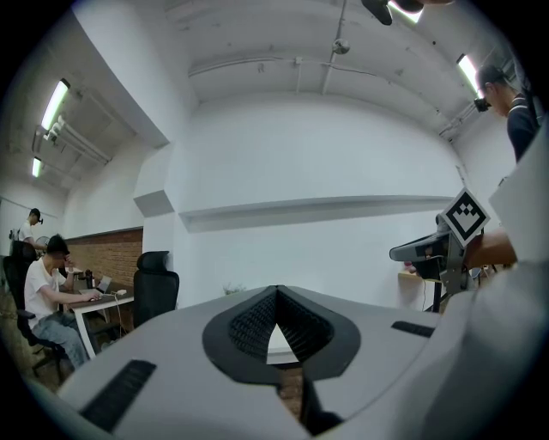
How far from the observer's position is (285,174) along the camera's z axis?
3.222 feet

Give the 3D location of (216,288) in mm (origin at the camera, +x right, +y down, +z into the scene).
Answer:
(-478, 560, 944)

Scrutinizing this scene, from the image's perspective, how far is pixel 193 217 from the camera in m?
1.086

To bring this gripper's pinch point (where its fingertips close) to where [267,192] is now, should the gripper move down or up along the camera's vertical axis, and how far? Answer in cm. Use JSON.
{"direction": "up", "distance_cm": 25.8}

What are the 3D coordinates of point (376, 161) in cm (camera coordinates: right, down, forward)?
(98.8, -56.9, 101.0)

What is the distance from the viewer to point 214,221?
1078 millimetres

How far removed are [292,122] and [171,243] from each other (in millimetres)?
1566

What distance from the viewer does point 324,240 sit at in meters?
1.027

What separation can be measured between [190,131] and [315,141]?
1.373 meters

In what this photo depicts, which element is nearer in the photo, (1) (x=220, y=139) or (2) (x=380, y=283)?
(2) (x=380, y=283)

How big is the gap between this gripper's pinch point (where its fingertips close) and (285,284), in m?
0.959

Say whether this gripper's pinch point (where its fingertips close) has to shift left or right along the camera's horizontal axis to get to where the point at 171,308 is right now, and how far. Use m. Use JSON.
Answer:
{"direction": "left", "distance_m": 0.653}

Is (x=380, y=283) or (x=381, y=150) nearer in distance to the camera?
(x=380, y=283)

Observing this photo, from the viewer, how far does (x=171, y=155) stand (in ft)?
2.868

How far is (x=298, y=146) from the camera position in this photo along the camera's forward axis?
3.435 ft

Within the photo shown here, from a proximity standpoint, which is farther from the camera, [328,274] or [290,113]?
[290,113]

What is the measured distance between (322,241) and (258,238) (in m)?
0.530

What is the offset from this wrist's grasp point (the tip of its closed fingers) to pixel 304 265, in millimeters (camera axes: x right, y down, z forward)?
(226, 303, 876)

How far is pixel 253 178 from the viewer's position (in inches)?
38.64

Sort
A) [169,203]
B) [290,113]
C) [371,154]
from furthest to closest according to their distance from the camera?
[290,113] → [371,154] → [169,203]

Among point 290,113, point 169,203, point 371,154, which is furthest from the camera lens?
point 290,113

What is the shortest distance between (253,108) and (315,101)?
30.09 inches

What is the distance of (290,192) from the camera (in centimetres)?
94.8

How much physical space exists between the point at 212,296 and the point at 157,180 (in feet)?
3.493

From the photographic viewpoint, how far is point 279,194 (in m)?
0.945

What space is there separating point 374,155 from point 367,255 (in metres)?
0.973

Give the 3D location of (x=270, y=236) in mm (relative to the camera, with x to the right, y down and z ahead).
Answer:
(-33, 133, 1042)
